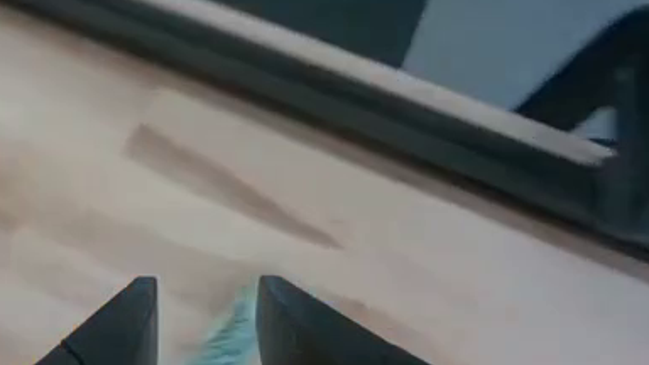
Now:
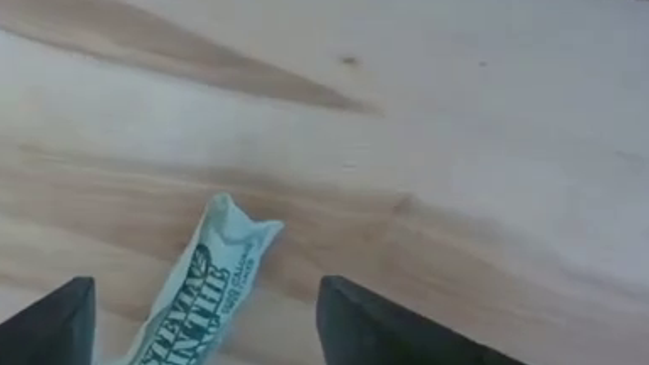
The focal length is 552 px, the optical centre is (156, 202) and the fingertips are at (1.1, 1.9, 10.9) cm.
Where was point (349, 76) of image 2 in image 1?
[336, 229]
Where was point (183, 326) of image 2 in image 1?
[219, 351]
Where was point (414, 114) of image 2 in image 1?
[370, 256]
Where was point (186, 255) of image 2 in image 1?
[227, 310]
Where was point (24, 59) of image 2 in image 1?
[145, 181]
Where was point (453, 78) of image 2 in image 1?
[393, 241]
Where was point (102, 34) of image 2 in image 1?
[196, 177]
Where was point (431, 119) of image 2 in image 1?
[379, 261]
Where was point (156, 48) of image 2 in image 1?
[227, 191]
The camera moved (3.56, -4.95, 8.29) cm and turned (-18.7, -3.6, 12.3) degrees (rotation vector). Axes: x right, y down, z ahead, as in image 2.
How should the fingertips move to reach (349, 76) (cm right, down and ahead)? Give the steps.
Match in image 1: (336, 229)
Lens distortion: small
Corrected for the turn = (336, 229) rotated by (18.7, 3.6, -12.3) degrees = (367, -2)
Shift in y = -2 - 76 = -78 px
Pixels from centre = -2 - 202 = -204 px
Depth = (focal length * move down - pixels from centre * move ahead) / shift = (552 * (-4.95) - (-204) * 8.29) / (-78) = (-2732.4 - (-1691.16)) / (-78) = -1041.24 / (-78) = 13.3 cm
Right of the camera = (x - centre x) * depth / focal length = (349 - 156) * 13.3 / 552 = 4.7 cm
Down from the camera = (y - centre y) * depth / focal length = (76 - 202) * 13.3 / 552 = -3.0 cm
From the fingertips = (right, down, depth) - fingertips = (4.7, -3.0, 13.3) - (1.1, 1.9, 10.9) = (3.6, -4.9, 2.4) cm
Between the fingers? no
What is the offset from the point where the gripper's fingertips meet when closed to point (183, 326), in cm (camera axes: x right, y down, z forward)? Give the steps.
Match in image 1: (219, 351)
Lens distortion: small
Corrected for the turn = (219, 351) rotated by (18.7, 3.6, -12.3) degrees = (263, 149)
Shift in y = 149 - 326 = -177 px
Pixels from centre = 149 - 202 = -53 px
Depth = (focal length * move down - pixels from centre * move ahead) / shift = (552 * (-4.95) - (-53) * 8.29) / (-177) = (-2732.4 - (-439.37)) / (-177) = -2293.03 / (-177) = 13.0 cm
Right of the camera = (x - centre x) * depth / focal length = (183 - 156) * 13.0 / 552 = 0.6 cm
Down from the camera = (y - centre y) * depth / focal length = (326 - 202) * 13.0 / 552 = 2.9 cm
From the fingertips = (right, down, depth) - fingertips = (0.6, 2.9, 13.0) - (1.1, 1.9, 10.9) = (-0.5, 1.0, 2.1) cm
Between the fingers? maybe
